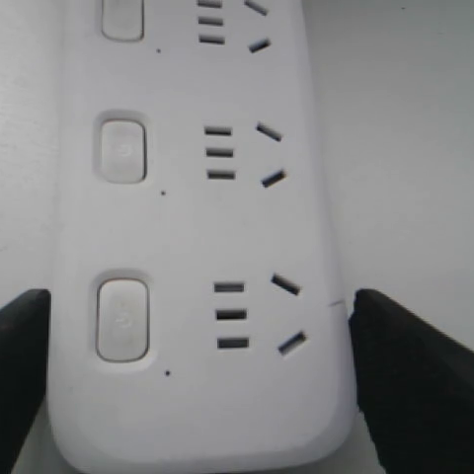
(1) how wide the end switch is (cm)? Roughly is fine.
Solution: 1 cm
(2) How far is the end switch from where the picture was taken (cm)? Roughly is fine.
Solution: 11 cm
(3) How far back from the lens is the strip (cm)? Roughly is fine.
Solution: 12 cm
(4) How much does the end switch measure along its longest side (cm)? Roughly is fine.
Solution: 2 cm
